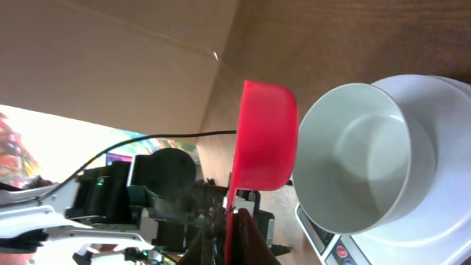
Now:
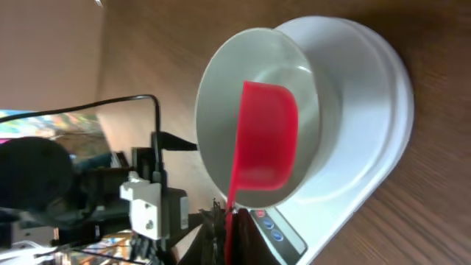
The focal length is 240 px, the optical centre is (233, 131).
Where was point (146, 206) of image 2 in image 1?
hidden
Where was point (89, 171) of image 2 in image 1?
[198, 185]
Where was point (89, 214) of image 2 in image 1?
[193, 218]
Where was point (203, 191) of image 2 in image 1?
[283, 225]
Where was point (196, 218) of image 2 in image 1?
[276, 250]
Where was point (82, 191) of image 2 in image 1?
[193, 198]
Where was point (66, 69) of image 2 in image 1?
[183, 106]
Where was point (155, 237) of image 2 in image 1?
hidden
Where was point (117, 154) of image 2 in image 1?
[208, 181]
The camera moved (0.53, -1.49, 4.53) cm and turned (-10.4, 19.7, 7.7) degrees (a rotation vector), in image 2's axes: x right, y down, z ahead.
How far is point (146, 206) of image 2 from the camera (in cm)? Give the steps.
In image 1: hidden, so can't triangulate
Depth by eye ~ 22.1 cm
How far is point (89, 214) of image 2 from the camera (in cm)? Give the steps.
In image 1: (193, 218)
Lens distortion: small
With the camera's turn undone = (193, 218) rotated by (10.4, -19.7, -7.7) degrees = (115, 189)
Disparity in x = 115 - 89 = 26 px
Pixels from centre = 115 - 233 = -118 px
Depth = (focal length * move right - pixels from centre * move ahead) / disparity = (240 * 0.53 - (-118) * 4.53) / 26 = (127.2 - (-534.54)) / 26 = 661.74 / 26 = 25.5 cm
